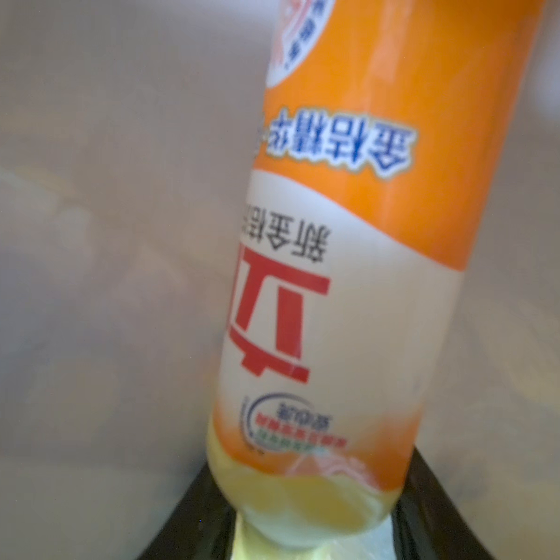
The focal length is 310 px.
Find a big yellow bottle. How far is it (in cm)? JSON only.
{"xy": [394, 78], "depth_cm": 5.3}
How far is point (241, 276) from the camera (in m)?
0.066
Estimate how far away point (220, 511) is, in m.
0.074
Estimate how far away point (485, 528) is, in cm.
12.6
